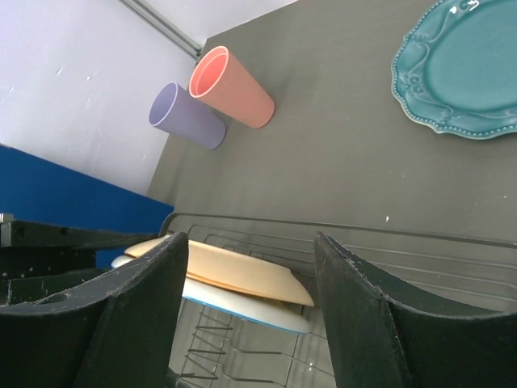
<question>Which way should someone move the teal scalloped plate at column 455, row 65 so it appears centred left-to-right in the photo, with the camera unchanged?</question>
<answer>left</answer>
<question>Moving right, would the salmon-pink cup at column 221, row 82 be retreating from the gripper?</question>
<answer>no</answer>
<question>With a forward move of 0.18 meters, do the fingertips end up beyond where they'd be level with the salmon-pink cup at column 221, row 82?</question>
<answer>no</answer>
